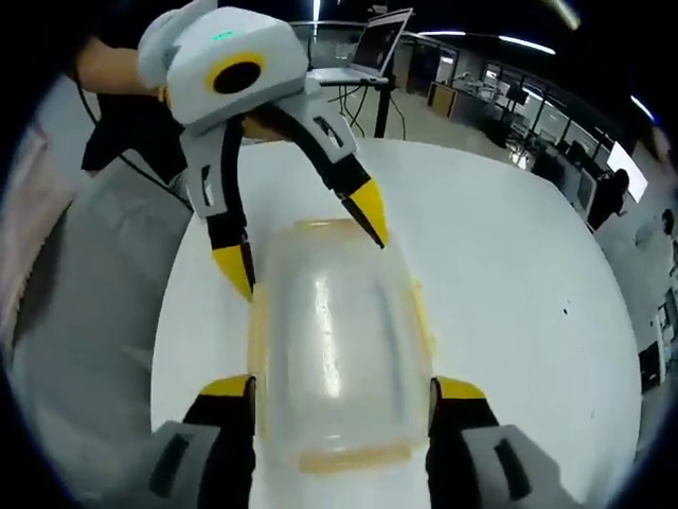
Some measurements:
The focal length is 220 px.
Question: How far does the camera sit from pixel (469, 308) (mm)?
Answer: 224 millimetres

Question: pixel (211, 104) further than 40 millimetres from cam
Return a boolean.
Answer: True

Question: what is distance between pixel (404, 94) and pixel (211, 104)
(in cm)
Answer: 609.4 centimetres

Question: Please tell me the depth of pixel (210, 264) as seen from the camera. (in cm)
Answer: 23.9 centimetres

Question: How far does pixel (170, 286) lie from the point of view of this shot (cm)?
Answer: 21.8 centimetres

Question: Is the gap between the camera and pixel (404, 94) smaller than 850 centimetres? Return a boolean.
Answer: True

